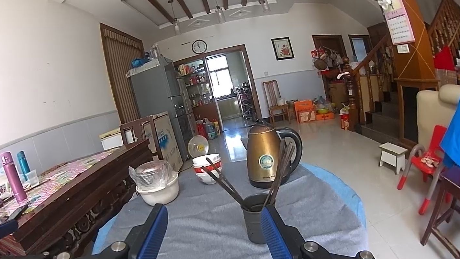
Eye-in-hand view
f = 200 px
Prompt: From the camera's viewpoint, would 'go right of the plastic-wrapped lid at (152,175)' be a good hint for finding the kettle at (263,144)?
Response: Yes

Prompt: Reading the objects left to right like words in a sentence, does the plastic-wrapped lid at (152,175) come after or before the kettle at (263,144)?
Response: Before

